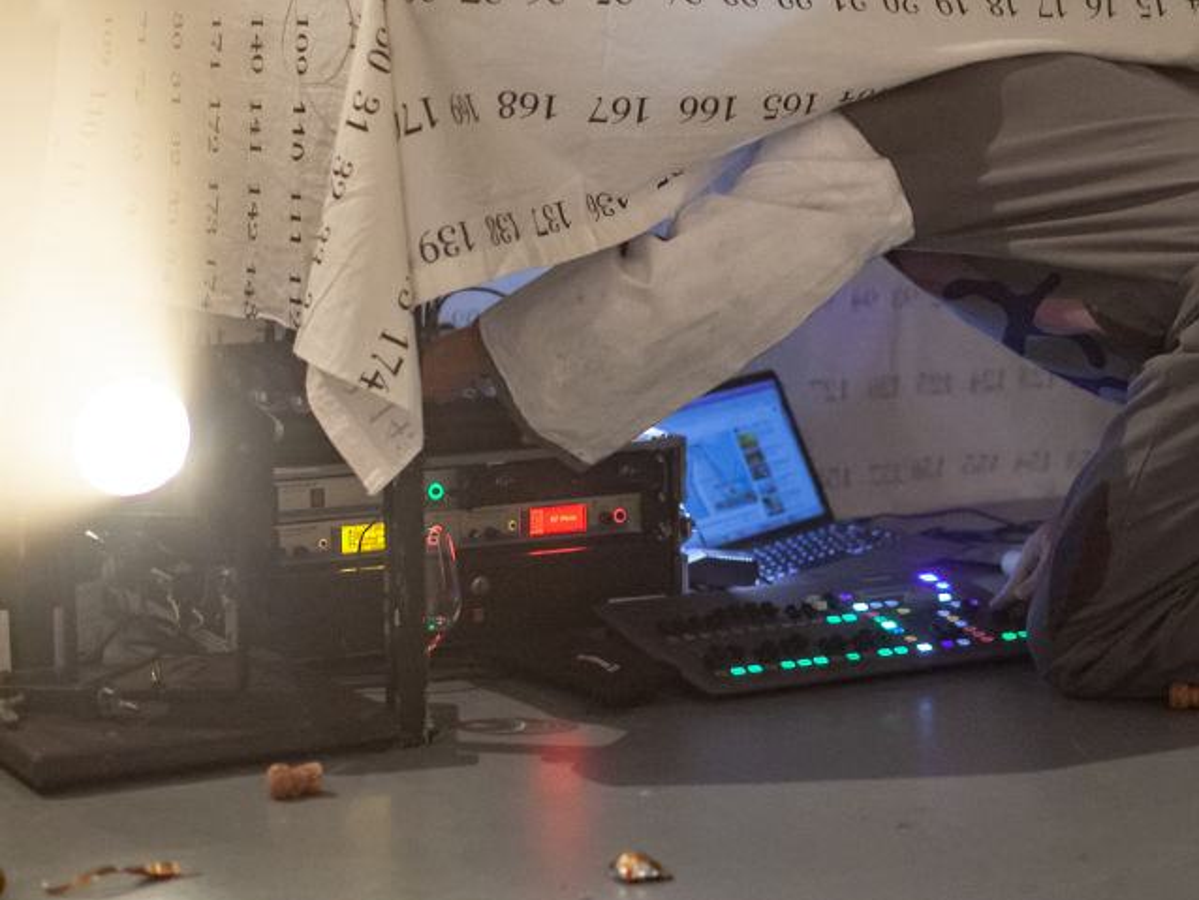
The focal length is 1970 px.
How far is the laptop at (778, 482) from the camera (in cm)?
257.0
